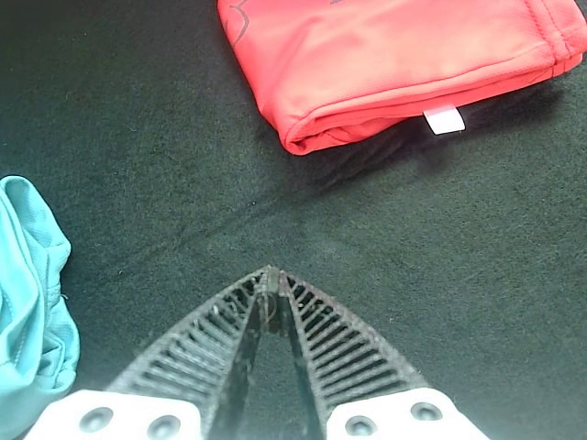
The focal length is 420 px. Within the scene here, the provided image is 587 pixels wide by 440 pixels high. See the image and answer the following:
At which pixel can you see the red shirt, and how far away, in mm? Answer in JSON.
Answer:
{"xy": [393, 55], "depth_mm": 188}

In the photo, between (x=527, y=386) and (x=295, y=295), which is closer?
(x=295, y=295)

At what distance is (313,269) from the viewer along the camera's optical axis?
7.88 inches

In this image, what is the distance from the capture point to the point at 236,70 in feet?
0.80

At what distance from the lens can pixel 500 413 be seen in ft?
0.56

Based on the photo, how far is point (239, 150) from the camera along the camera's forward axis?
0.740 ft

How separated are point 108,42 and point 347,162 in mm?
176

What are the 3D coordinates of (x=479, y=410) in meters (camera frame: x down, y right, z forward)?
(0.080, 0.078, 0.171)

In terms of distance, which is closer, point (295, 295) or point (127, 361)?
point (295, 295)

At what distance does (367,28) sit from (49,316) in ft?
0.66

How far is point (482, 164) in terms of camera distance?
0.20 meters

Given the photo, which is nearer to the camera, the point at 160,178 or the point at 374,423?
the point at 374,423

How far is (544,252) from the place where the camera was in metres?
0.18

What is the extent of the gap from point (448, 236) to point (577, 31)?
0.11 m

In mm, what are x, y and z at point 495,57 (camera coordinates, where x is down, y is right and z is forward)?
(-70, 92, 185)

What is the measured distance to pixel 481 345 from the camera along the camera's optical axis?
179 millimetres

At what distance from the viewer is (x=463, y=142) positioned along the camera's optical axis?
0.21m

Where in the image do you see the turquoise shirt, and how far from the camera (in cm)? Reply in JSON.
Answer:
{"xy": [27, 303], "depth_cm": 18.1}

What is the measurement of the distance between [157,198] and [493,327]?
0.17 metres
